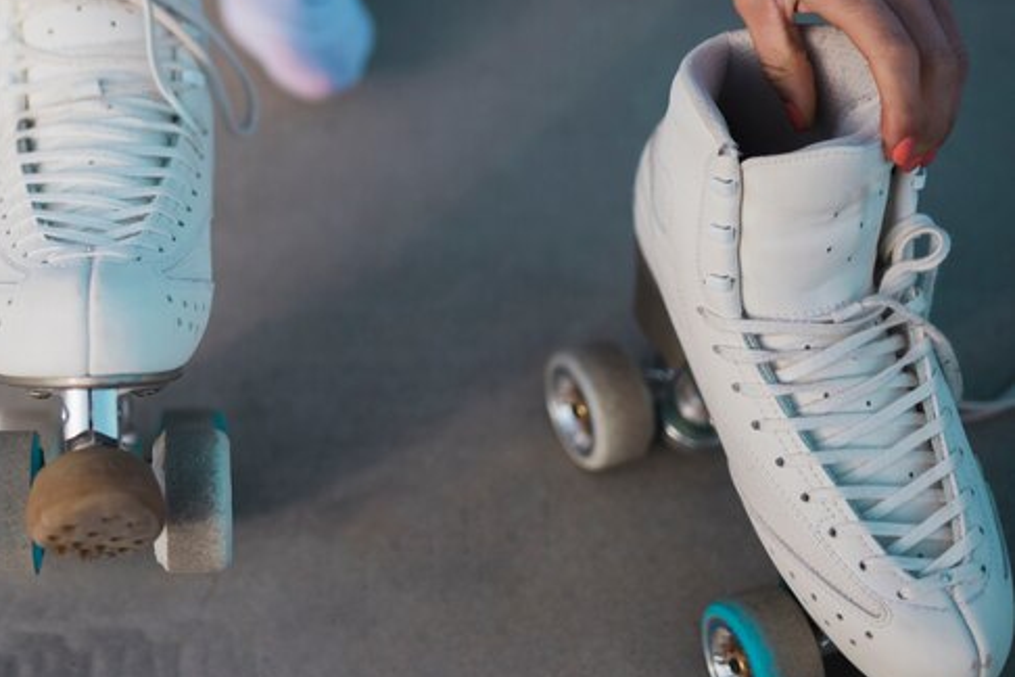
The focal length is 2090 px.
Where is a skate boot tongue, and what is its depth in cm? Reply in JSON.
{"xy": [828, 276], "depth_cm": 81.0}
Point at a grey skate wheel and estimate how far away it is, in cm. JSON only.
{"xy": [195, 494], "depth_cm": 82.0}
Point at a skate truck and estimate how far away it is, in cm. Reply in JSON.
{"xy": [97, 485], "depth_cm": 75.2}
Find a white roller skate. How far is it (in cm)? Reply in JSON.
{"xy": [92, 241], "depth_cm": 81.5}
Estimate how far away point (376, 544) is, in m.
0.90
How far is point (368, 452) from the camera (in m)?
0.94
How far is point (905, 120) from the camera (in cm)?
77.4
